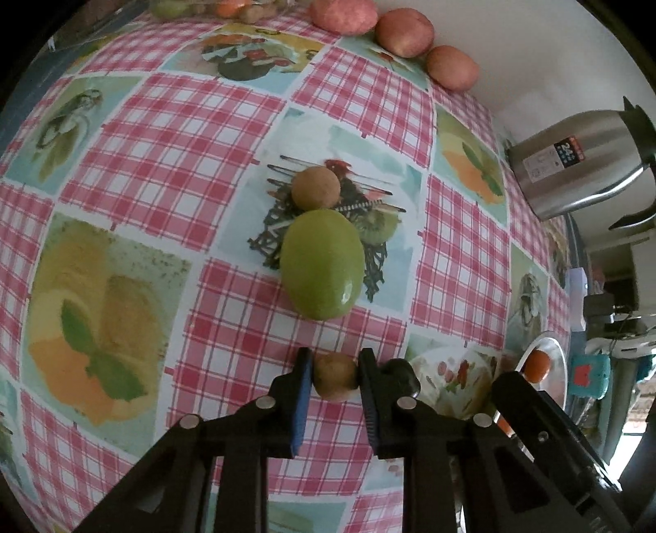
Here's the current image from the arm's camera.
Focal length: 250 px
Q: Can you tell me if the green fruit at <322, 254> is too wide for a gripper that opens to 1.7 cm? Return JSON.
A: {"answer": true}
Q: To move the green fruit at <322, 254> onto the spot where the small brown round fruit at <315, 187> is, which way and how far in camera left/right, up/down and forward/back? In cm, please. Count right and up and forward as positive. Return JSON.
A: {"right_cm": -0.5, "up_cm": 3.7, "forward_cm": 2.0}
